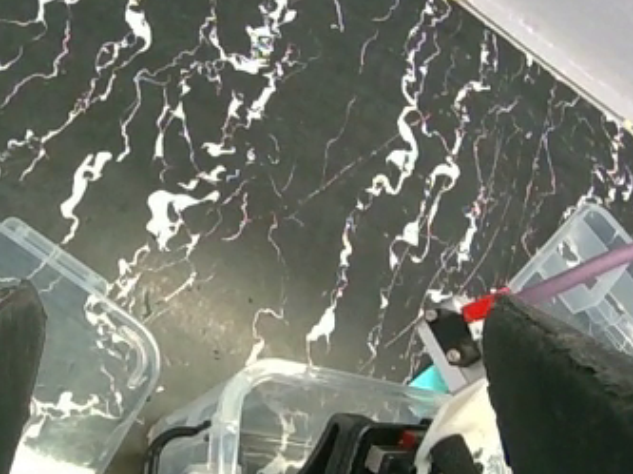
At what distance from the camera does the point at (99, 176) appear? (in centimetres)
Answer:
approximately 44.7 cm
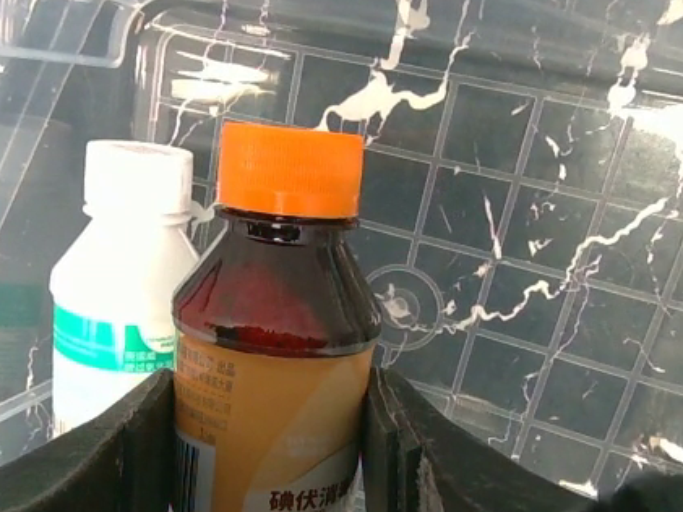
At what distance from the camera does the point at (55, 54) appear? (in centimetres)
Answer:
approximately 20.7 cm
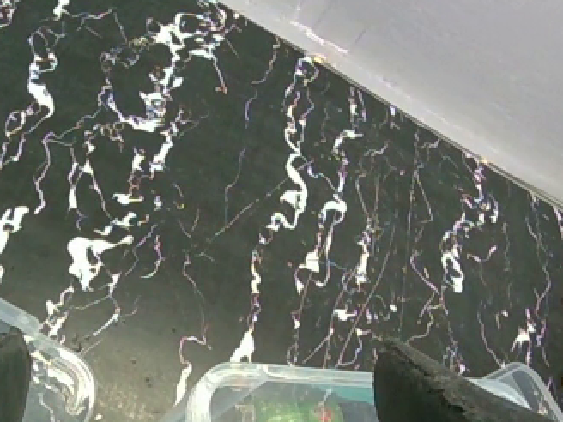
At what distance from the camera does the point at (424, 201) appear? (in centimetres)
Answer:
approximately 67.0 cm
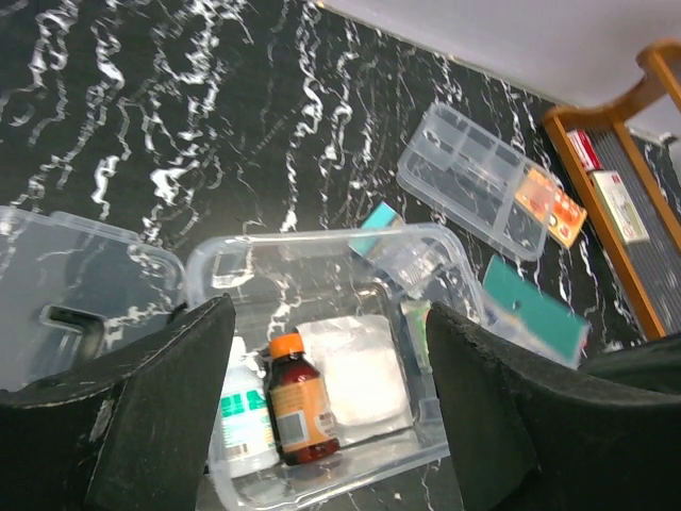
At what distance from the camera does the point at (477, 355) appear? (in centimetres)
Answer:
approximately 9.6 cm
